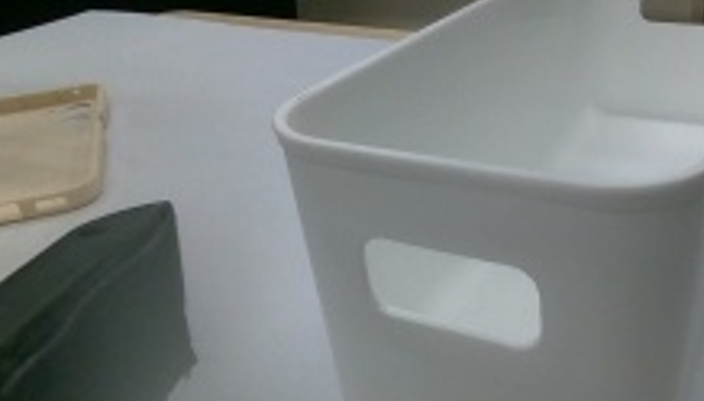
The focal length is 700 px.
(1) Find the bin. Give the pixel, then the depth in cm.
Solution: [531, 195], 12.4 cm
